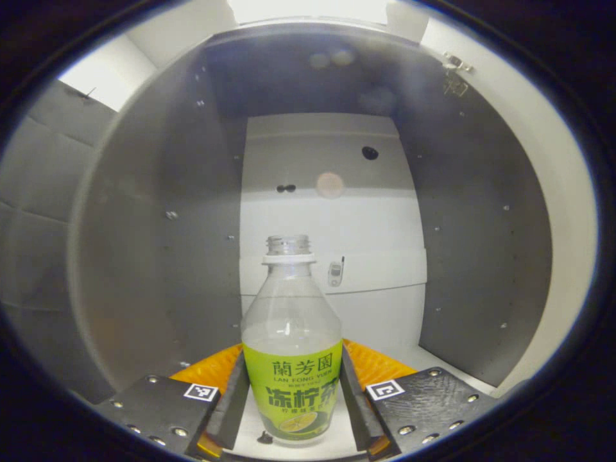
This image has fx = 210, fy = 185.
Query: Give the depth of point (326, 94) relative to the camera. Report lengths in millimetres.
Result: 327 millimetres.
Query: Judging from the image, how far is point (355, 133) from point (149, 159), in millimetres?
Result: 398 millimetres.
Query: Compute the norm of the vector from point (120, 303) to point (265, 153). Report lengths in millimetres.
Result: 379 millimetres.
Query: From the camera, how far is point (360, 172), in millimetres?
Result: 372 millimetres.
Query: How much distance lies between point (330, 320) and point (360, 172), point to point, in millimetres?
Result: 336 millimetres.
